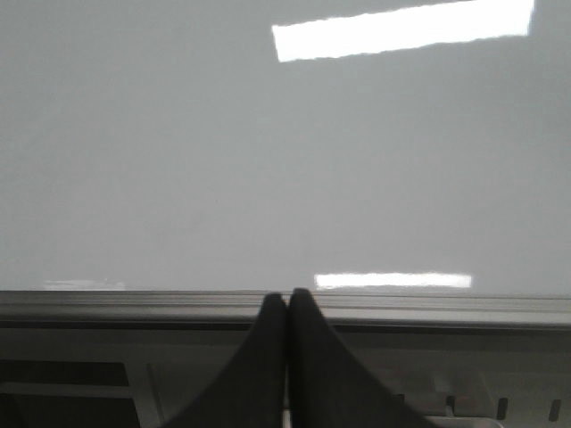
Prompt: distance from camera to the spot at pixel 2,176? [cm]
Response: 34 cm

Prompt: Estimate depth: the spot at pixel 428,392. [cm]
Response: 36 cm

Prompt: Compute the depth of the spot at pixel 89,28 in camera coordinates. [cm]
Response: 35 cm

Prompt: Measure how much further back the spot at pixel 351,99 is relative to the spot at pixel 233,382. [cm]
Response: 23 cm

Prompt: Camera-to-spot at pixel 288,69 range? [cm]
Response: 32 cm

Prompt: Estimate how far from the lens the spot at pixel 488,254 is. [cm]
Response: 28 cm

